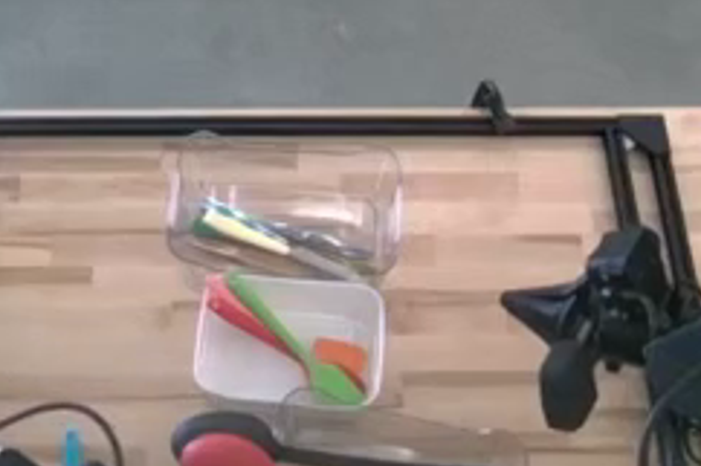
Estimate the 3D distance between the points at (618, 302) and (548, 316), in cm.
8.5
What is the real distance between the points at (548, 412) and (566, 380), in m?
0.038
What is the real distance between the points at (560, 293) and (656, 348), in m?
0.091
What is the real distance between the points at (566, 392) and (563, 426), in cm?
4.0
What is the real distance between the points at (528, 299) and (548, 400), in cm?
10.5
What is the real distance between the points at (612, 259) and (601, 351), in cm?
8.3
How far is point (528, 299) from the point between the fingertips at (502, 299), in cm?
2.7
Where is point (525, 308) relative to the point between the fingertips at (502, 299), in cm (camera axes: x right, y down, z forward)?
1.1, 0.6, -2.8
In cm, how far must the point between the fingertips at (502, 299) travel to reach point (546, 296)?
3.9
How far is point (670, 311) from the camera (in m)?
0.673
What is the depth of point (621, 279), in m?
0.642
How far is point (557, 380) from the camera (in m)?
0.653
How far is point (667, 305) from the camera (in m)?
0.678
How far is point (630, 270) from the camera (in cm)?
64.9
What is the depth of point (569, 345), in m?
0.670
